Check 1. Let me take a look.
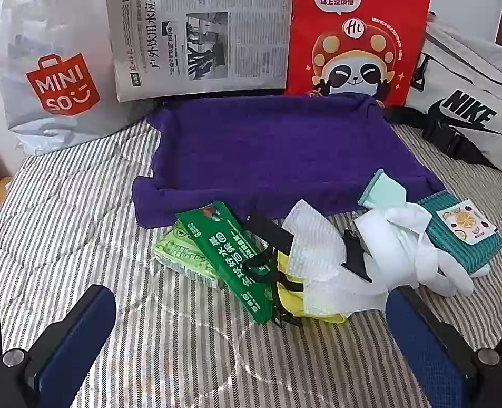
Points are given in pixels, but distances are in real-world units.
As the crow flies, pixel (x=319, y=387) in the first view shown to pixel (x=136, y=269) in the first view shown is 20.6 cm.
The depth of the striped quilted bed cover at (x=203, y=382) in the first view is 23.4 cm.
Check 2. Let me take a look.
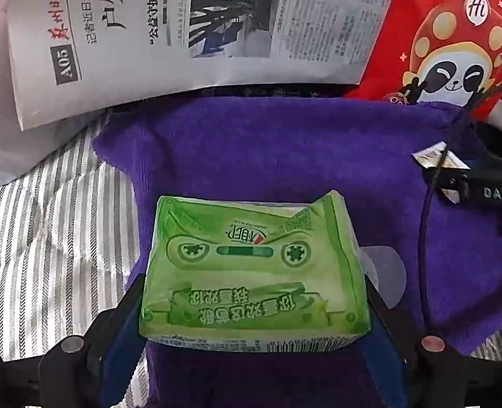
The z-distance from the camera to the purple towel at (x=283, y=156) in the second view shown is 24.1 cm.
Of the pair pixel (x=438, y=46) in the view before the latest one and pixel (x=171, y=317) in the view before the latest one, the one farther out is pixel (x=438, y=46) in the view before the latest one.
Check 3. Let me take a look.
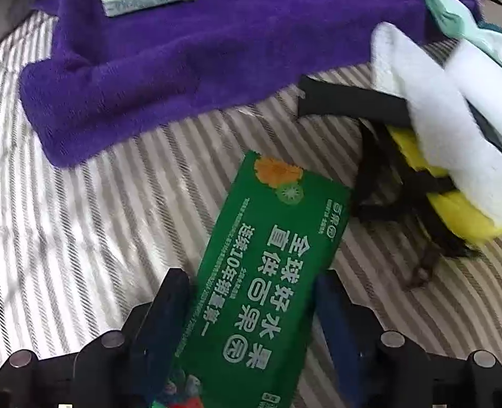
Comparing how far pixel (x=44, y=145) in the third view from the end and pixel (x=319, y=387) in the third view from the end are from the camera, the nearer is pixel (x=319, y=387) in the third view from the end.
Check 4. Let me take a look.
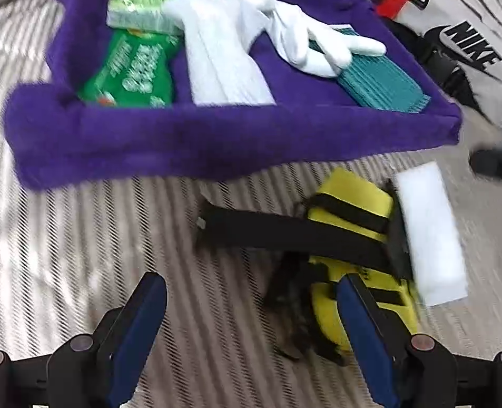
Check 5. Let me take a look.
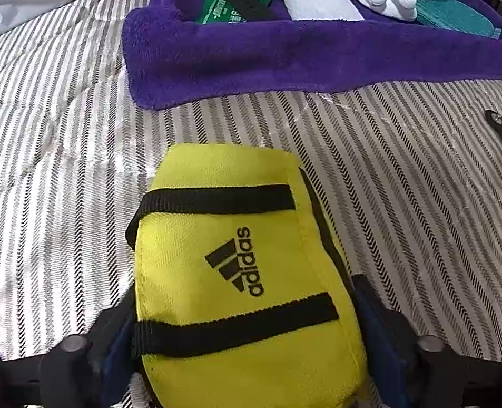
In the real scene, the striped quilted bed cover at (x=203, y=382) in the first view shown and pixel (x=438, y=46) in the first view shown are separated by 58.6 cm, point to point.
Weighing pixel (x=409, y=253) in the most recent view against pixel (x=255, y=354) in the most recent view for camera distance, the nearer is pixel (x=255, y=354) in the most recent view.
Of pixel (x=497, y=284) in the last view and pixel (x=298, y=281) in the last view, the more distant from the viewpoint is pixel (x=497, y=284) in the last view.
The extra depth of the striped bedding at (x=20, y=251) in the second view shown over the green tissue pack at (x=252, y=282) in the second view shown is 7.8 cm.
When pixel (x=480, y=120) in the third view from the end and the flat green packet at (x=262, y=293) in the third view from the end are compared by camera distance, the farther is pixel (x=480, y=120) in the third view from the end.
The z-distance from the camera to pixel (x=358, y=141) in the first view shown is 46.6 cm.
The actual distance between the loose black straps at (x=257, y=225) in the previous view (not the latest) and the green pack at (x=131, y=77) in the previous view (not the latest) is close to 11.6 cm.
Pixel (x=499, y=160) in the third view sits 10.4 cm from the camera.
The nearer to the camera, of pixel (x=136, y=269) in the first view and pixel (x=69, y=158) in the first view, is pixel (x=136, y=269) in the first view.
